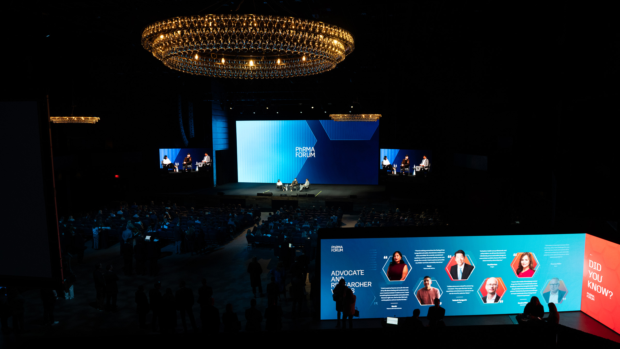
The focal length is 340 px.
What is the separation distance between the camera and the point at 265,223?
1356 cm

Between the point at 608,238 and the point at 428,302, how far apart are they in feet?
12.9

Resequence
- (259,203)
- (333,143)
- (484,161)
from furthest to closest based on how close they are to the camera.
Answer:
(333,143) > (259,203) > (484,161)

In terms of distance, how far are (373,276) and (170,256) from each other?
8.15m

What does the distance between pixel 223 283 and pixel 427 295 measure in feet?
18.5

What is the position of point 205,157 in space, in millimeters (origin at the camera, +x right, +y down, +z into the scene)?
(-7472, -1186, 24406)

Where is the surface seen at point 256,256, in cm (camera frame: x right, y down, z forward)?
(-195, 298, 1248)

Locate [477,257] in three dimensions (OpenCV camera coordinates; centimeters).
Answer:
(382, 187, 776)

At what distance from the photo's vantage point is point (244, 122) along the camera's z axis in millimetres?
28000

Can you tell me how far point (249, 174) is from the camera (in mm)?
28234

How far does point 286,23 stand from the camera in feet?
12.4

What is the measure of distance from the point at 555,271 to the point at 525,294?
2.76 feet

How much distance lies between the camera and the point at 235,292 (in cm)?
939

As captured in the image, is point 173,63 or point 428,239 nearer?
point 173,63

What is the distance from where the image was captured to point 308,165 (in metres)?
27.2

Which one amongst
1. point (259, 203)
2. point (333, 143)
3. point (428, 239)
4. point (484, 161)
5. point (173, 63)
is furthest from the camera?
point (333, 143)

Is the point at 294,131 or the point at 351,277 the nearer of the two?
the point at 351,277

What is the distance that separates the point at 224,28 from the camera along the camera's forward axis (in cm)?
373

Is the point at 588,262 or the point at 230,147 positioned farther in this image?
the point at 230,147

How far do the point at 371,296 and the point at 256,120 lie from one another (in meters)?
22.0

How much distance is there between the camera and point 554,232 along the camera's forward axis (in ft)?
25.3

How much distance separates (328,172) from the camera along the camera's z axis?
27.0 meters

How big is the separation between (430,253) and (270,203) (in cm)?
1524
